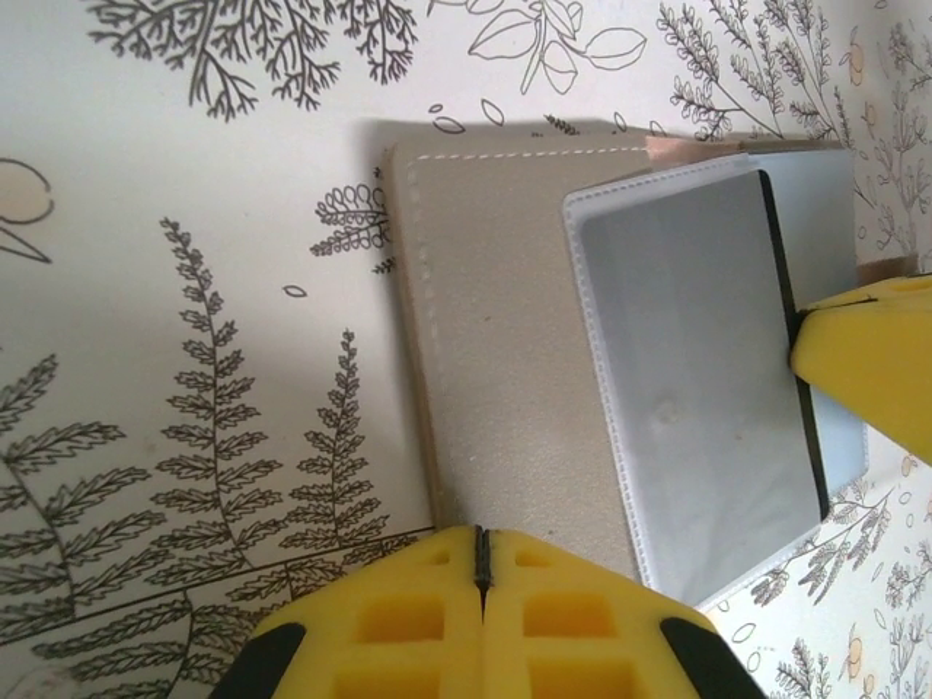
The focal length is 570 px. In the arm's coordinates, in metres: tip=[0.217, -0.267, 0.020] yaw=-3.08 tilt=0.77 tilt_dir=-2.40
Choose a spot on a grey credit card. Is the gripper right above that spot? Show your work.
Grey credit card: pixel (699, 379)
Spot straight below the gripper: (458, 546)
Error right in the picture ≈ 0.056 m
Error up in the picture ≈ 0.028 m
Picture right, in the arm's axes = (cos(yaw), sin(yaw)) = (cos(-3.08), sin(-3.08)) = (-0.998, -0.062)
Picture up, in the arm's axes = (-sin(yaw), cos(yaw)) = (0.062, -0.998)
Move = error right × picture right + error up × picture up = 0.056 × (-0.998, -0.062) + 0.028 × (0.062, -0.998) = (-0.054, -0.031) m
Target = tip + move = (0.217, -0.267) + (-0.054, -0.031) = (0.163, -0.298) m
Distance to move = √((-0.054)² + (-0.031)²) = 0.062 m
Lined up (within 0.02 m)? 0.062 ≥ 0.02, so no
